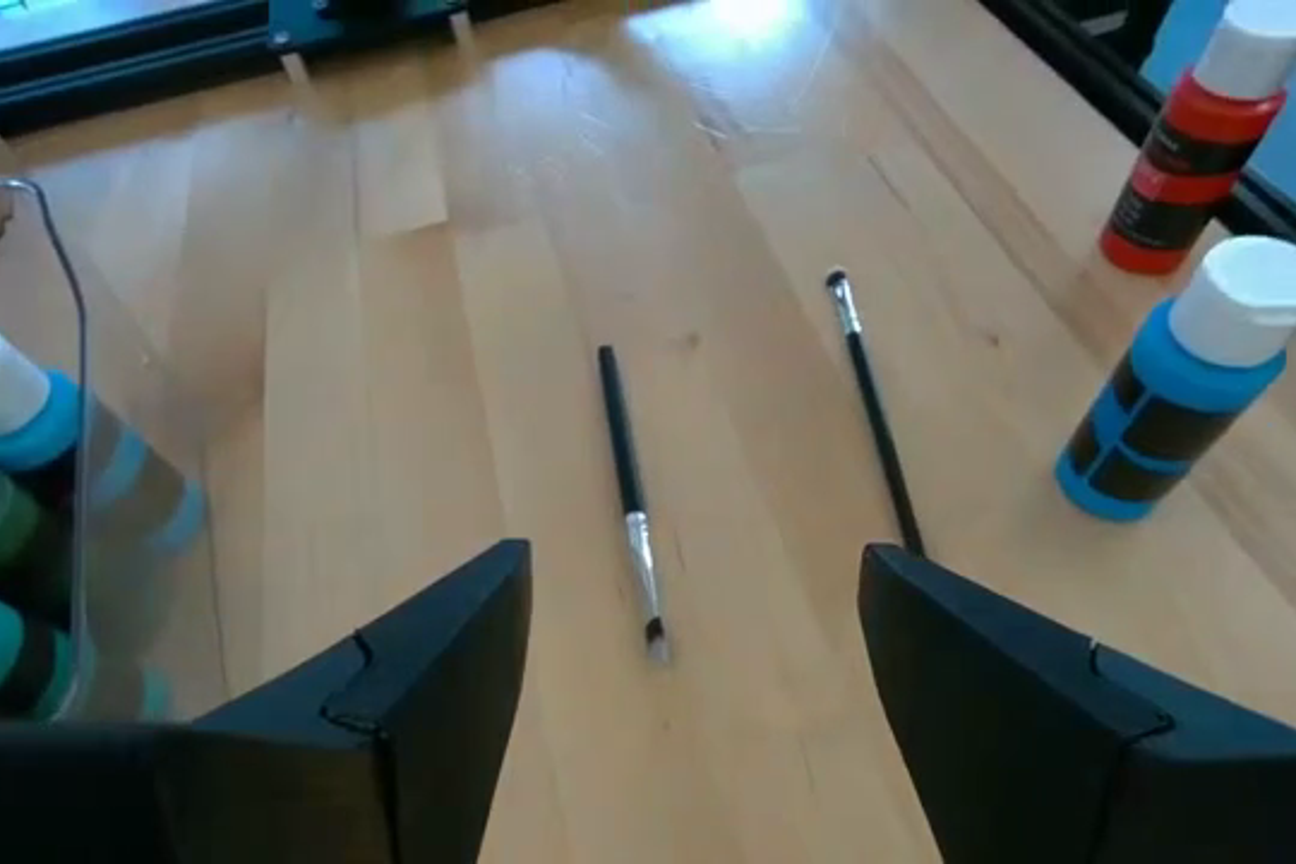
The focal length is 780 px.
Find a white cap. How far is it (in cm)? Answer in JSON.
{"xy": [1256, 289], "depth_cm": 18.7}
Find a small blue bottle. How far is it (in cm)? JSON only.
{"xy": [1203, 361], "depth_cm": 20.4}
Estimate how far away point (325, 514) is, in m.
0.299
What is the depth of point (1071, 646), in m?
0.073
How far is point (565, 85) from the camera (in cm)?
44.7
